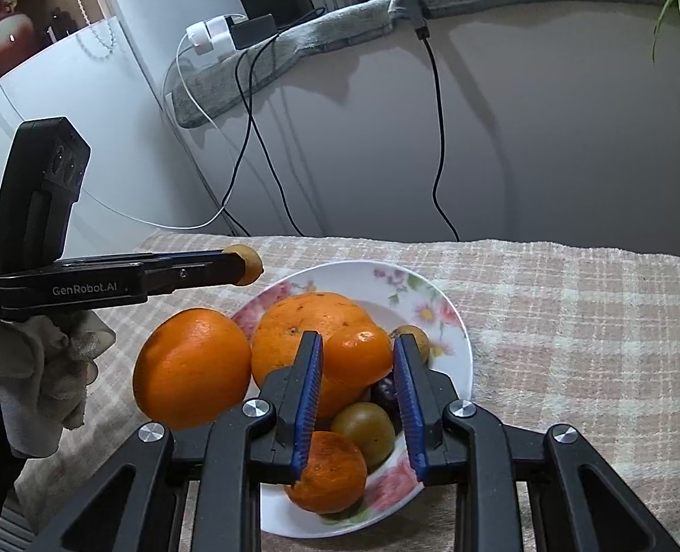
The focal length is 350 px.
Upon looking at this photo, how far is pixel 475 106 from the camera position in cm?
30.8

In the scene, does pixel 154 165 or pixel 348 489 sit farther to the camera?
pixel 154 165

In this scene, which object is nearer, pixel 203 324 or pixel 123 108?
pixel 203 324

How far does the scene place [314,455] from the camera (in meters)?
0.125

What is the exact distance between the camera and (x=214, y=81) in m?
0.427

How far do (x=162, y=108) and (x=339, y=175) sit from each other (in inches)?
14.54

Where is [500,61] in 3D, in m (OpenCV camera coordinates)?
(0.152, -0.205, 0.257)

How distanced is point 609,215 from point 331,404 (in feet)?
1.222

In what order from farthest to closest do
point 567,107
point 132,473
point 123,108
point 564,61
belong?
point 123,108 > point 567,107 > point 564,61 > point 132,473

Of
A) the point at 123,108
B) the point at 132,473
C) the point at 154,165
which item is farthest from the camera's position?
the point at 154,165

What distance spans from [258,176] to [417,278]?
1.397 feet

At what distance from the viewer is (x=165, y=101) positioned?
50.7 cm

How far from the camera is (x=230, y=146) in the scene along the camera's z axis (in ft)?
1.721

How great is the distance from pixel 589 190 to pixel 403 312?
28.2cm

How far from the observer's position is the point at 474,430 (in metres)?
0.068

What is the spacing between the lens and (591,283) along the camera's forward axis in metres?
0.187

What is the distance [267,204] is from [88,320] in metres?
0.452

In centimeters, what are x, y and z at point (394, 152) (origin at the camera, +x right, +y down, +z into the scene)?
(6.7, -15.1, 40.1)

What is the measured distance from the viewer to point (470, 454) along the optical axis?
62 millimetres

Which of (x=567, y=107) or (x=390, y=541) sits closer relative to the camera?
(x=390, y=541)

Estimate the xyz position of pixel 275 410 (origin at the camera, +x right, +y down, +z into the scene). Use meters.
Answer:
(-0.016, 0.033, 0.080)

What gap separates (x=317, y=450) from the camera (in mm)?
127
